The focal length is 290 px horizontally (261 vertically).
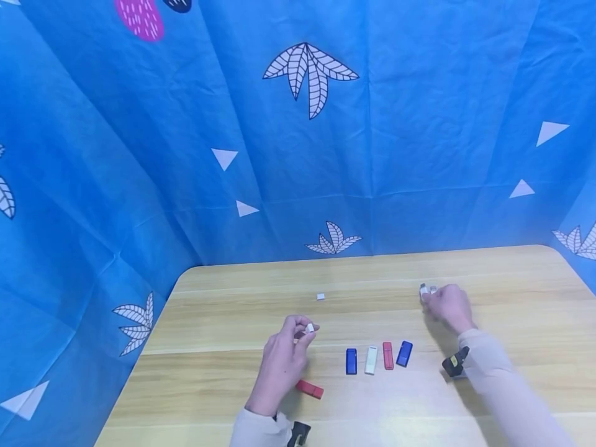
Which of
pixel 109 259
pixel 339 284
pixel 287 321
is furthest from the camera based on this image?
pixel 339 284

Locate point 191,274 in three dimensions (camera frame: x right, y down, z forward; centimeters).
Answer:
(-29.0, 15.5, 84.8)

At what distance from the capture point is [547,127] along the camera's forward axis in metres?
0.489

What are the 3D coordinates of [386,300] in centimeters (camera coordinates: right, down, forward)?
(20.8, 20.1, 66.8)

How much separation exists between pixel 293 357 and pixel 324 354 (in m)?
0.178

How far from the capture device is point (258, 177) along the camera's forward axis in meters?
0.637

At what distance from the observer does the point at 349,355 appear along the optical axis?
0.588m

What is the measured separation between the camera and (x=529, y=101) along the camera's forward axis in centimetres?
46.2

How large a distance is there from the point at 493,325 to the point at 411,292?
7.11 inches

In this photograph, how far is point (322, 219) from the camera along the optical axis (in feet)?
2.352

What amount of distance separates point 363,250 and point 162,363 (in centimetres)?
53.4

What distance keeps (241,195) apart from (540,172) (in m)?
0.647

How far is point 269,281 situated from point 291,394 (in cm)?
30.3

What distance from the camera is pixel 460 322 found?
1.596ft

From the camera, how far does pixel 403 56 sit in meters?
0.444

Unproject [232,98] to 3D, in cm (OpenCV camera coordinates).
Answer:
(-11.1, -23.9, 52.5)

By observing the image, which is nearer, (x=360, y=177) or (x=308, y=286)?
(x=360, y=177)

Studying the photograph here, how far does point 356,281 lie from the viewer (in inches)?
28.75

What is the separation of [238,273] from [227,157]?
368mm

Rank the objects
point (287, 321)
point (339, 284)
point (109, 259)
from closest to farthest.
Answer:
point (287, 321) < point (109, 259) < point (339, 284)

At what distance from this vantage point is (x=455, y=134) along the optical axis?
525mm

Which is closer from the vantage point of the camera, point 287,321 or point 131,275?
point 287,321
